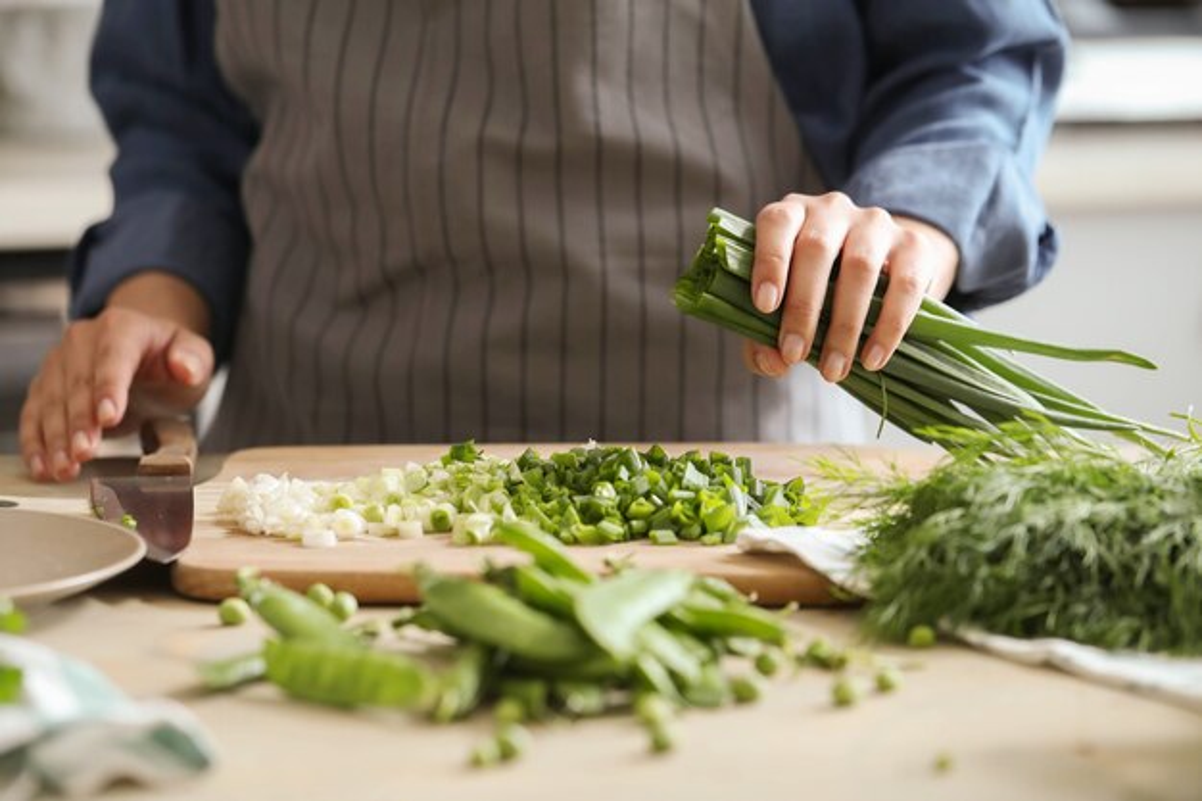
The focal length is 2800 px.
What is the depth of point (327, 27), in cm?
191.2
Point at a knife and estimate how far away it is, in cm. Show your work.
Location: (154, 490)
Opposite edges: (146, 558), (169, 419)
Size in the image = √((169 − 146)² + (558 − 419)²) = 141 px
Real size ≈ 7.6 cm
Depth = focal length × real size / size in the image = 2800 × 7.6 / 141 = 150.9 cm
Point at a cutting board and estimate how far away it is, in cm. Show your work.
Location: (438, 554)
Opposite edges: (196, 536), (928, 461)
Size in the image = √((928 − 196)² + (536 − 461)²) = 736 px
Real size ≈ 36.7 cm
Depth = focal length × real size / size in the image = 2800 × 36.7 / 736 = 139.6 cm
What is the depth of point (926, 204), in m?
1.725
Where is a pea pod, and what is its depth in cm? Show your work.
Location: (502, 621)
Opposite edges: (421, 588), (590, 655)
Size in the image = √((590 − 421)² + (655 − 588)²) = 182 px
Real size ≈ 7.7 cm
Depth = focal length × real size / size in the image = 2800 × 7.7 / 182 = 118.5 cm
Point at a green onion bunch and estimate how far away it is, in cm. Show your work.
Location: (924, 356)
Opposite edges: (682, 275), (1174, 436)
Size in the image = √((1174 − 682)² + (436 − 275)²) = 518 px
Real size ≈ 28.3 cm
Depth = focal length × real size / size in the image = 2800 × 28.3 / 518 = 153.0 cm
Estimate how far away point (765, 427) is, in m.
1.904
